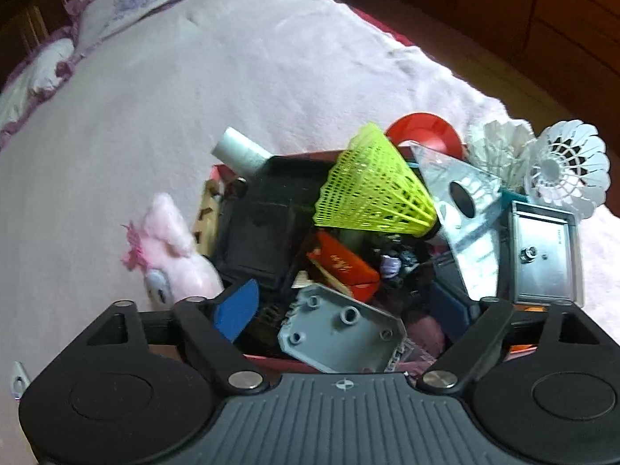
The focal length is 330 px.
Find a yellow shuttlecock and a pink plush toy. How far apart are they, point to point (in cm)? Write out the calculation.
Yellow shuttlecock: pixel (372, 190), depth ≈ 17.2 cm
Pink plush toy: pixel (176, 272), depth ≈ 17.1 cm
Difference in the image plane ≈ 12.1 cm
Depth difference = 17.2 - 17.1 = 0.1 cm
Distance = √(difference in the image plane² + depth difference²) = √(12.1² + 0.1²) = 12.1 cm
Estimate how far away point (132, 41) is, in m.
0.769
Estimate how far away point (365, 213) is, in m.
0.178
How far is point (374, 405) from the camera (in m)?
0.050
